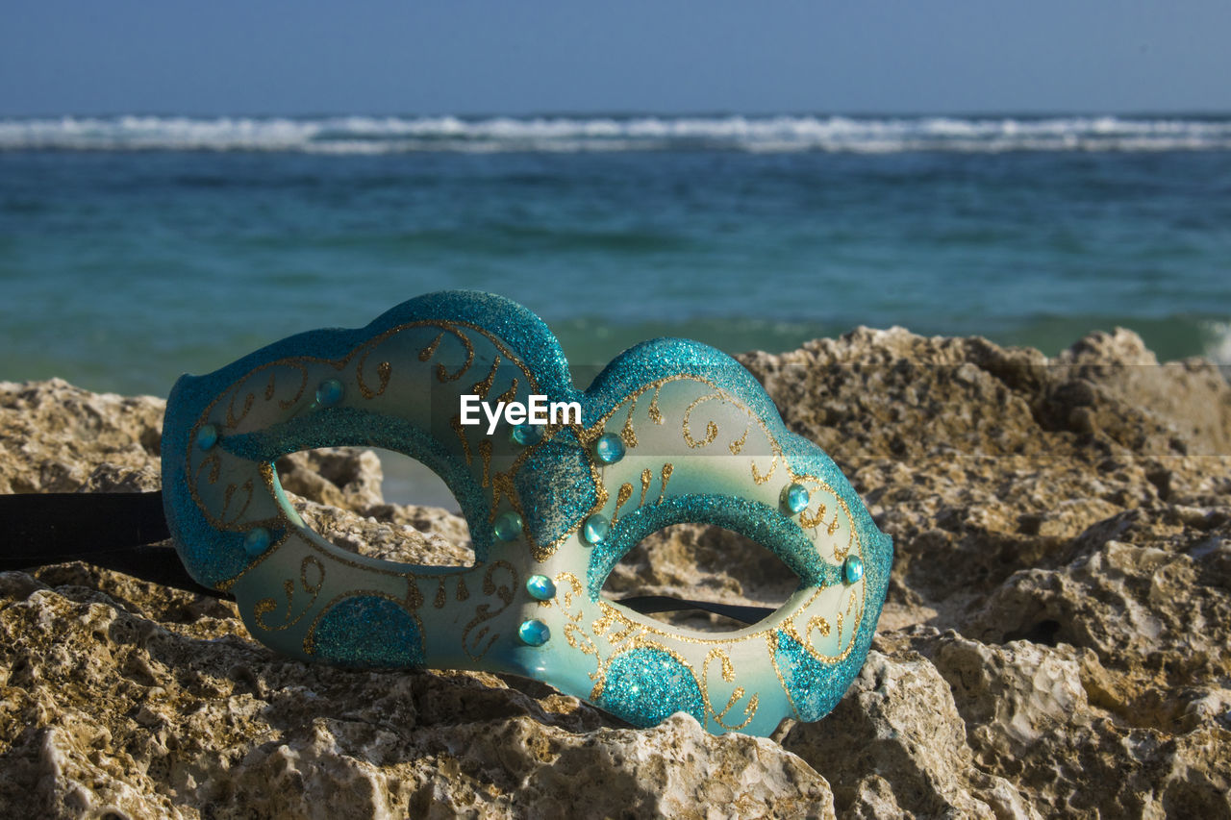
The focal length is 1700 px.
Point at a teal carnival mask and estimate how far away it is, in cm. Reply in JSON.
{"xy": [526, 513], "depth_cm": 37.7}
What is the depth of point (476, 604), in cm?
37.9
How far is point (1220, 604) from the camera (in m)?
0.448
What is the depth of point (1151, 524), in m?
0.487
